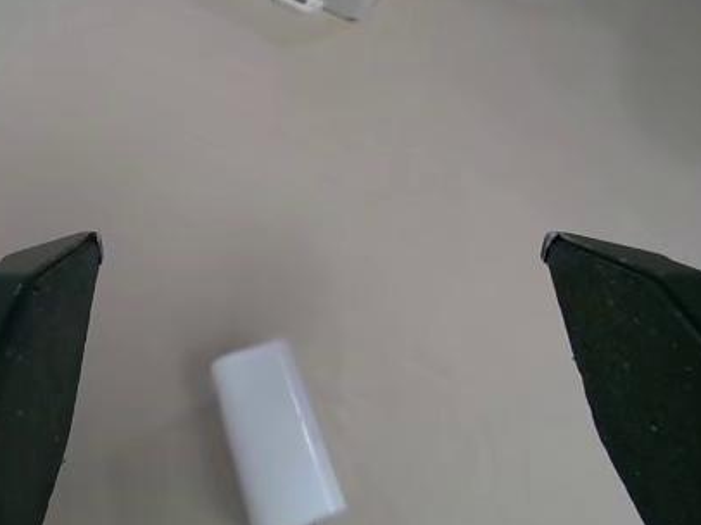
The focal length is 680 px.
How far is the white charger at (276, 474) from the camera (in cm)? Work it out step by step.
Physical span ≈ 2.4 cm
Opposite edges: (240, 485), (330, 460)
Span in pixels = √((330 − 240)² + (485 − 460)²) = 93 px
Depth = focal length × physical span / span in pixels = 680 × 2.4 / 93 = 17.5 cm
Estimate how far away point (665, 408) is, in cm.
7.4
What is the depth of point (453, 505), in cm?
19.8
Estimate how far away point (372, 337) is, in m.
0.224
